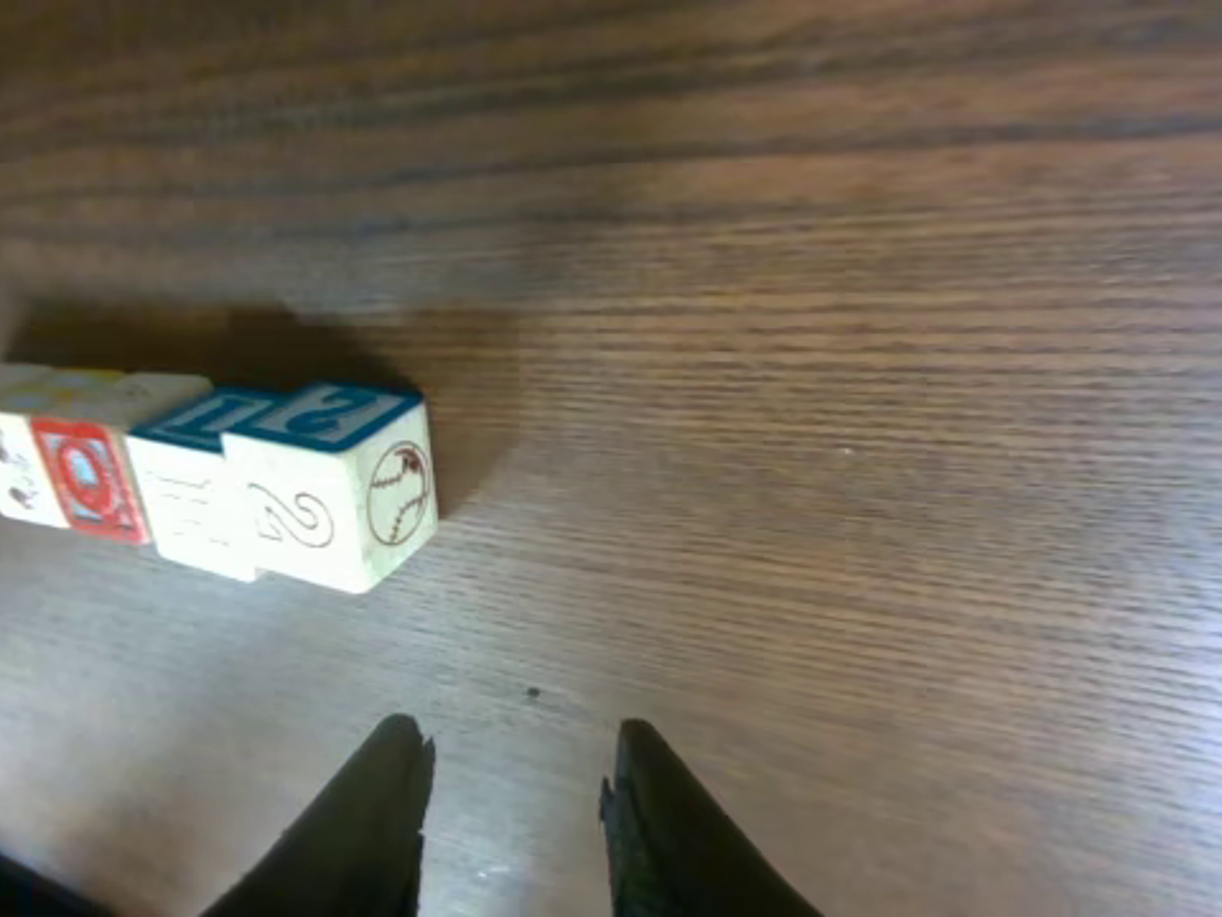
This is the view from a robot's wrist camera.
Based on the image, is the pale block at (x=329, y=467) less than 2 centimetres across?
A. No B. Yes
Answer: A
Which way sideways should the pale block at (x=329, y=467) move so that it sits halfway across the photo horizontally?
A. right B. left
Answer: A
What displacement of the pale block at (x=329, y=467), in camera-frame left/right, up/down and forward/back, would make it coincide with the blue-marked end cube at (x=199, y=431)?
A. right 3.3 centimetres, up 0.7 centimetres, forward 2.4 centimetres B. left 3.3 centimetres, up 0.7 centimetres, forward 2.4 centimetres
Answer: B
